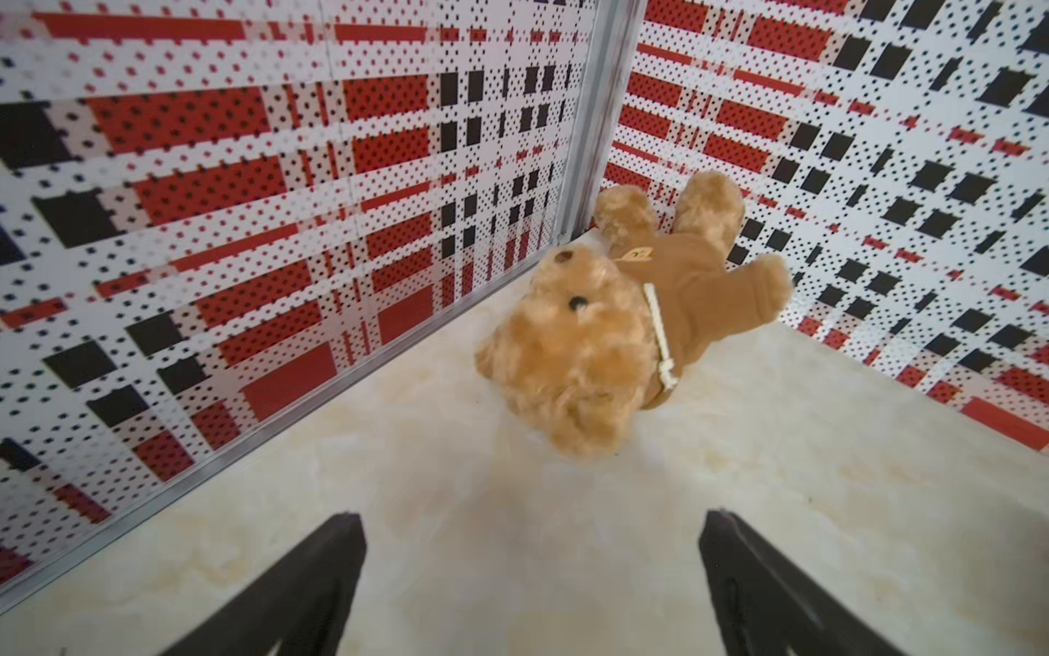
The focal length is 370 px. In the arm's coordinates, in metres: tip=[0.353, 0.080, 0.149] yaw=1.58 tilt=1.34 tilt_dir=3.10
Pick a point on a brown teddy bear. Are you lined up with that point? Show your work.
Brown teddy bear: at (620, 317)
Going straight down, the gripper lands at: (481, 653)
Offset right in the image ~ 0.069 m
Offset up in the image ~ 0.143 m
Image right, in the arm's axes = (cos(yaw), sin(yaw)) = (cos(1.58), sin(1.58)) = (-0.009, 1.000)
Image up, in the arm's axes = (-sin(yaw), cos(yaw)) = (-1.000, -0.009)
Move = offset right * image right + offset up * image up = 0.069 * (-0.009, 1.000) + 0.143 * (-1.000, -0.009) = (-0.144, 0.068) m
Goal = tip + move = (0.353, 0.080) + (-0.144, 0.068) = (0.209, 0.148) m
Length of the move = sqrt((-0.144)**2 + 0.068**2) = 0.159 m
Lined up (within 0.02 m)? 0.159 >= 0.02, so no
